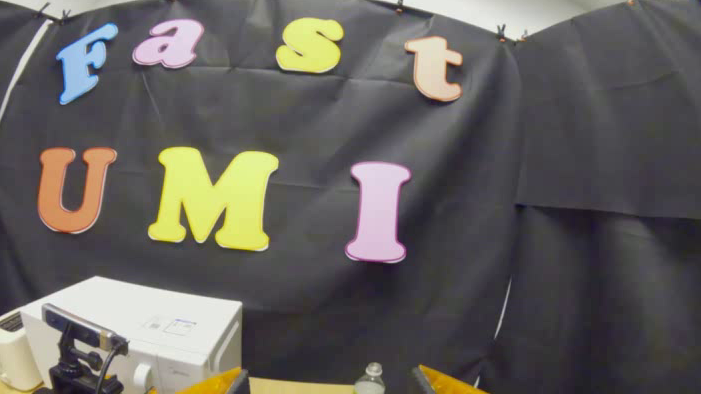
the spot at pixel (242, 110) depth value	86.2 cm
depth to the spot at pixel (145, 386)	33.2 cm
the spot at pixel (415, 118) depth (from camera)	94.4 cm
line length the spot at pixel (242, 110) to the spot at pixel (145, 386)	81.1 cm
